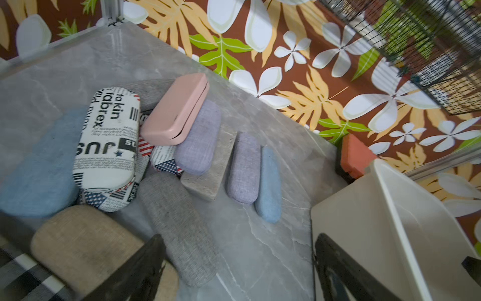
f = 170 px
the pink case size along longest axis: 158 millimetres.
sensor-to-pink case distance: 249 millimetres.
